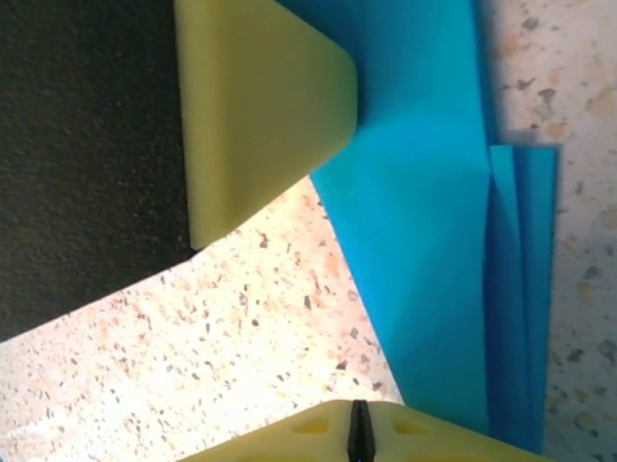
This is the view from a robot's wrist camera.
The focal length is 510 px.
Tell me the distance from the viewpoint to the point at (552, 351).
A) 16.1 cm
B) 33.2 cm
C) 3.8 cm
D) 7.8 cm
D) 7.8 cm
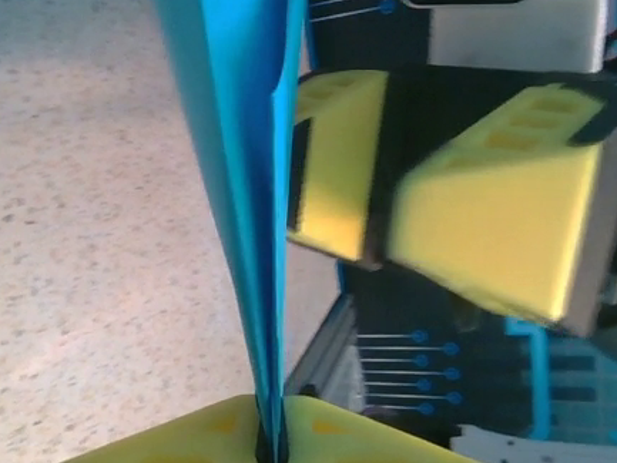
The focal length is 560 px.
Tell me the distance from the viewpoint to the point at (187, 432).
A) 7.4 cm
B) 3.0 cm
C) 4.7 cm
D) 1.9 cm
A) 7.4 cm
